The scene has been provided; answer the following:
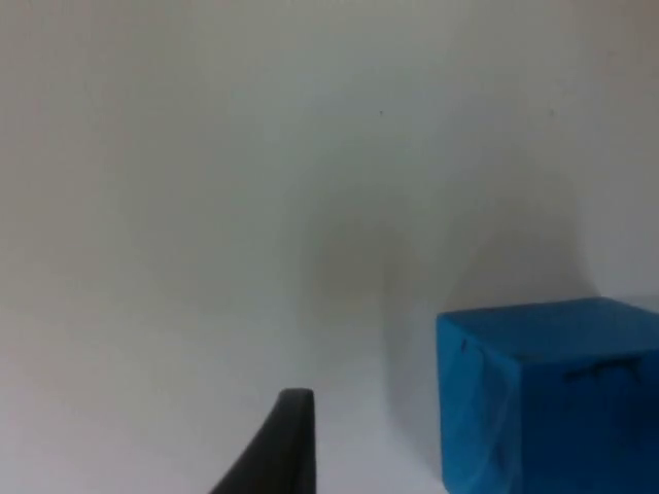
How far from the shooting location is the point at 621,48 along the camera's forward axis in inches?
6.93

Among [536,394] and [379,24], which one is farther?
[379,24]

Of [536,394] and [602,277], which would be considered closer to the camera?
[536,394]

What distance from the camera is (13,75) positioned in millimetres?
151

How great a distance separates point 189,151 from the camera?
0.523 ft

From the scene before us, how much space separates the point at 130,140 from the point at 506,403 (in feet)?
0.353

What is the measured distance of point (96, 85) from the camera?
0.154 meters

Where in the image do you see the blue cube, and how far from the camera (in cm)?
(550, 396), 12.8 cm

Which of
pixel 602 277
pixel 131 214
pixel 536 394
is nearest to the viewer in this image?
pixel 536 394

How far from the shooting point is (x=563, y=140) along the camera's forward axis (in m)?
0.176

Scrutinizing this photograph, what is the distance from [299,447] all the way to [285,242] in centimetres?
7.8

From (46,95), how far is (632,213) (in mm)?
159

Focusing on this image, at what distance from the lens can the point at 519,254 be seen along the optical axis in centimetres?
17.7

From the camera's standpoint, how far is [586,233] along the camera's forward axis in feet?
0.589

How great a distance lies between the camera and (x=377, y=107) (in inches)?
6.54

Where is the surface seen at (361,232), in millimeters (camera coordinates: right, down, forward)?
(7, -7, 169)

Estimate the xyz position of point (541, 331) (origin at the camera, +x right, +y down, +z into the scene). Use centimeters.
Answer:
(4.8, 1.7, 14.8)

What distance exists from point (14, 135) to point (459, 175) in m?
0.112
